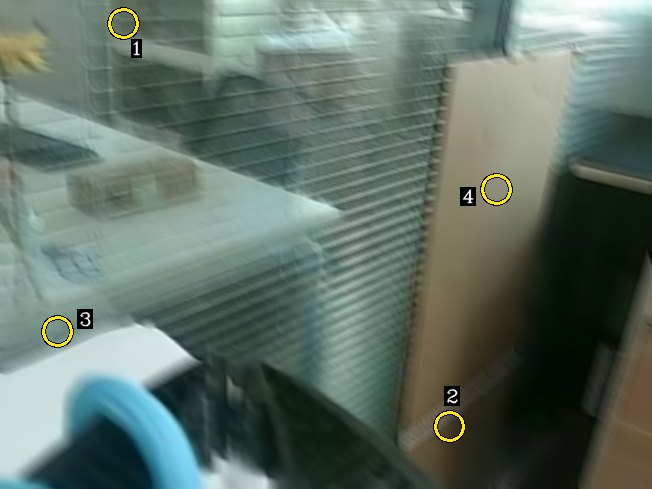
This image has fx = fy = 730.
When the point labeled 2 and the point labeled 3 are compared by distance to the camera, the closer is the point labeled 3.
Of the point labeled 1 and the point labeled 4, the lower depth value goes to the point labeled 1.
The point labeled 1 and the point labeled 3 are 326 mm apart.
